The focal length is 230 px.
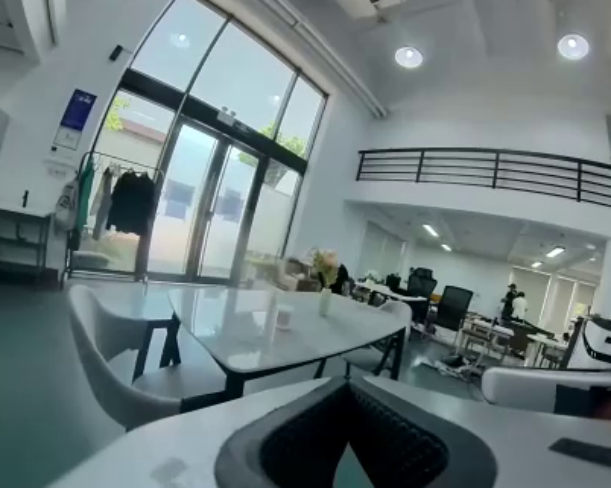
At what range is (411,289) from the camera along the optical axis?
3473 millimetres

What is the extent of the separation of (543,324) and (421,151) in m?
6.694

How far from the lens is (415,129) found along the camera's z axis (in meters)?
4.492

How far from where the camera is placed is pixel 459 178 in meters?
3.683

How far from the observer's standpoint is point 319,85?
4518 millimetres

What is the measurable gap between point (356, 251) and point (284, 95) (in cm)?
401.4

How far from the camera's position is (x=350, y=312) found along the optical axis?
118.2 cm

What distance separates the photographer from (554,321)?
4365mm

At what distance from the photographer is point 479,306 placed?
5.702 meters

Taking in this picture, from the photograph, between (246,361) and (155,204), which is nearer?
(246,361)

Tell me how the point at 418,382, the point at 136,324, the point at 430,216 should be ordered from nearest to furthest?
the point at 136,324 → the point at 418,382 → the point at 430,216

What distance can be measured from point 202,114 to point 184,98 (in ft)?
1.184

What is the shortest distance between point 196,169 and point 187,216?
71.7 centimetres

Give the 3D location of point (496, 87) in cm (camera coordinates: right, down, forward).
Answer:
(368.9, -334.9, 325.9)

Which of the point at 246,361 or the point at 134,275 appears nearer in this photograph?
the point at 246,361

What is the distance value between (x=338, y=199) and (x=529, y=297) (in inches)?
263.90

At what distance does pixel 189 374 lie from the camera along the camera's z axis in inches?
30.55

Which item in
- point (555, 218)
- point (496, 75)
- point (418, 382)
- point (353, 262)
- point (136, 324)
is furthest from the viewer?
point (353, 262)

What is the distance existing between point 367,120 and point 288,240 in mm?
3697

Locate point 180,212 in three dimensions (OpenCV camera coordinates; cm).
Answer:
(-186.0, -48.9, 329.2)

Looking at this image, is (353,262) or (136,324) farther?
(353,262)

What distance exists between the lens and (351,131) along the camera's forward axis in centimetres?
513.9

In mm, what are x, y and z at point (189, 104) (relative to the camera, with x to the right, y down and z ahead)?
(-1730, -2037, 3025)
